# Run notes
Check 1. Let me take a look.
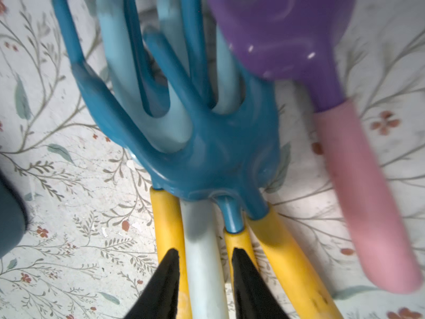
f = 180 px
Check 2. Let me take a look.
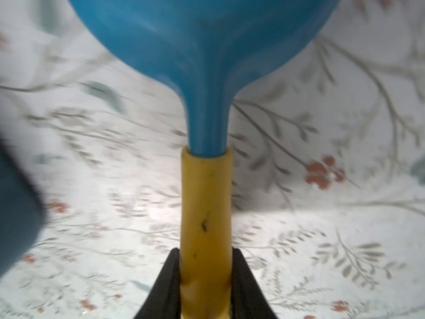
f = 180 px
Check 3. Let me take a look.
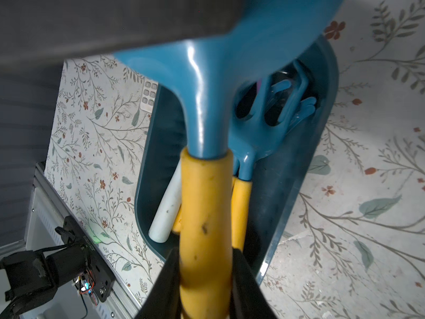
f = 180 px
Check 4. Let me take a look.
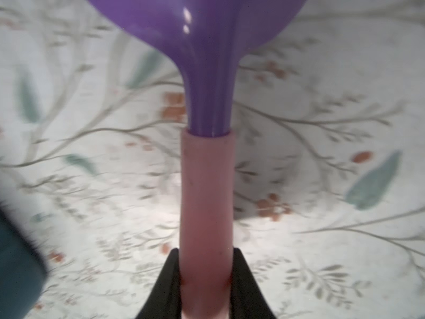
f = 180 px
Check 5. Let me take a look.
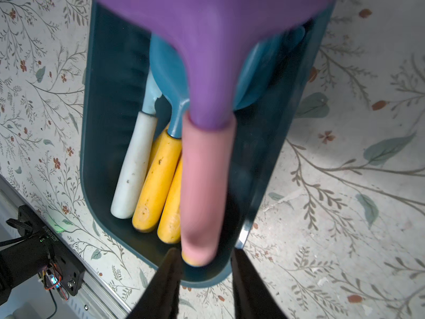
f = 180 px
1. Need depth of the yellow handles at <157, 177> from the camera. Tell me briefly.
Estimated at 161 millimetres.
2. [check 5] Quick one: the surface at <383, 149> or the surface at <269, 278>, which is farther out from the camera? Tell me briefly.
The surface at <269, 278> is further.
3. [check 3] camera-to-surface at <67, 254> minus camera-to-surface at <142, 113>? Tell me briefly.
The gap is 64 millimetres.
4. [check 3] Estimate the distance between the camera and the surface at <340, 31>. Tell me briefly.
Maybe 173 millimetres.
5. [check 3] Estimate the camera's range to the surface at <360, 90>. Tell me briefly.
170 millimetres, roughly.
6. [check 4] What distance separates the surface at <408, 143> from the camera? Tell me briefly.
About 89 millimetres.
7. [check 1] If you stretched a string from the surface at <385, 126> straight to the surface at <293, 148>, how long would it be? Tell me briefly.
49 millimetres
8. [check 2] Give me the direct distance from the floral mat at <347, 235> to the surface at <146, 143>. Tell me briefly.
My estimate is 132 millimetres.
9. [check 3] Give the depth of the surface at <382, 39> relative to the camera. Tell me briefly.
Around 160 millimetres.
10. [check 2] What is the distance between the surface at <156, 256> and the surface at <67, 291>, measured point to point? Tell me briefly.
Approximately 124 millimetres.
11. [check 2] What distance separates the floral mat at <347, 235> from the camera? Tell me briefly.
Its depth is about 112 millimetres.
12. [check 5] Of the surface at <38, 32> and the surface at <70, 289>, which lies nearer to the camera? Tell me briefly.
That's the surface at <38, 32>.
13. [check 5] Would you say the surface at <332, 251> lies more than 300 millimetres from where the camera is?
nope
